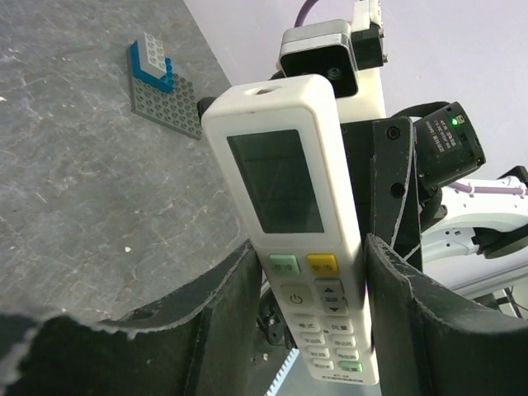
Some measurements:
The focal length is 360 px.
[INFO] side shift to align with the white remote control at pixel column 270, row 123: 10 mm to the left.
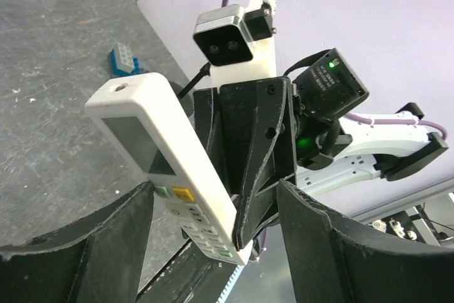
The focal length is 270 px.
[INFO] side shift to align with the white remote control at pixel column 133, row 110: 30 mm to the left.
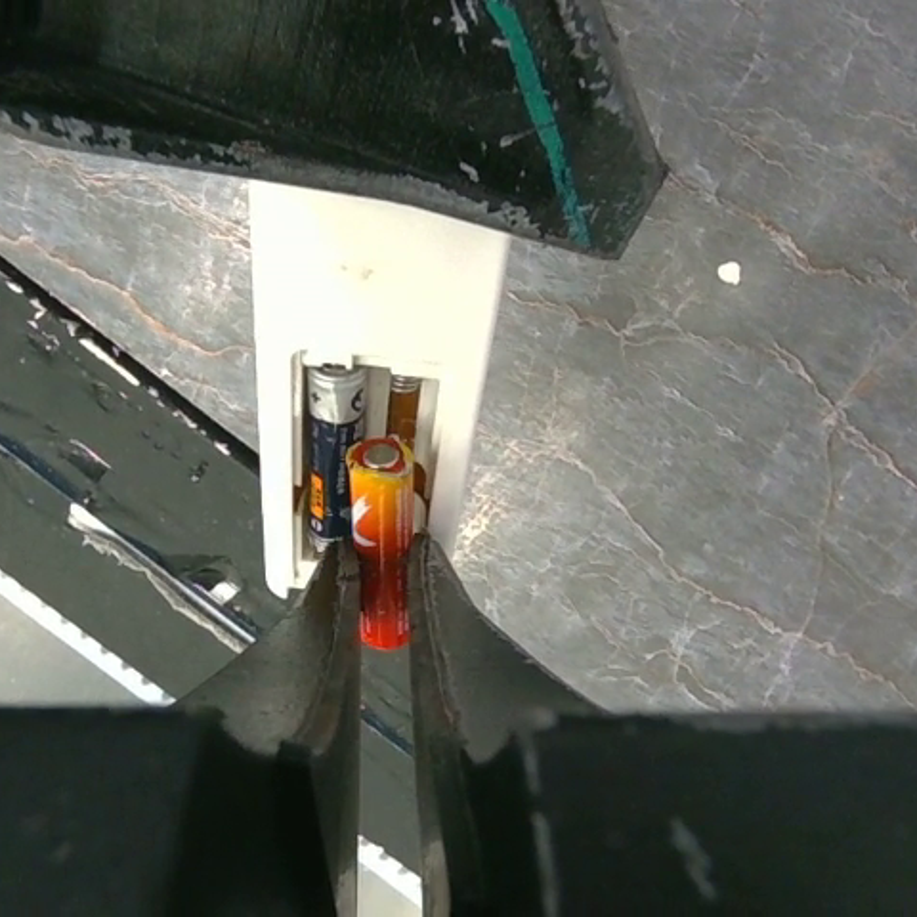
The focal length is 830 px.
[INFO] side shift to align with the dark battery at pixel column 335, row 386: 8 mm to the left.
